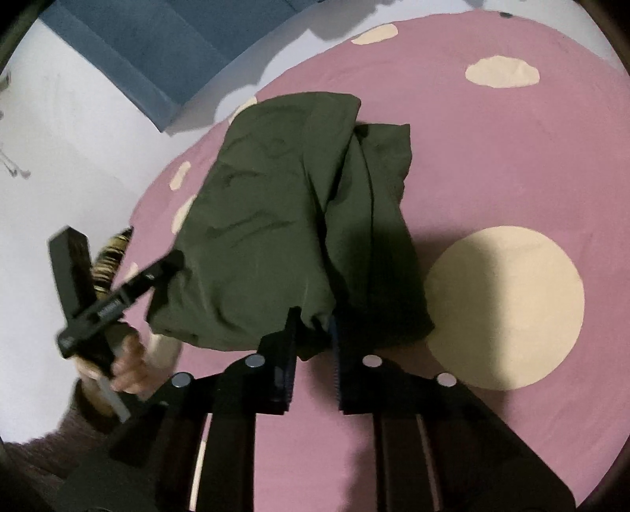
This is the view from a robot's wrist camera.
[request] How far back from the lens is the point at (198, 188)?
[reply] 428 mm
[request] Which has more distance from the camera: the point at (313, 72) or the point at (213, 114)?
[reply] the point at (213, 114)
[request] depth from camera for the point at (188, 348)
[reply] 231 mm
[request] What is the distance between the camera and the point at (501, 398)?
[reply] 84 mm
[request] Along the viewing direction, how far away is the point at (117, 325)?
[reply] 180 mm
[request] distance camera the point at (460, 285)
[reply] 127 mm
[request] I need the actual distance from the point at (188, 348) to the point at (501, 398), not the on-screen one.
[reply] 284 mm
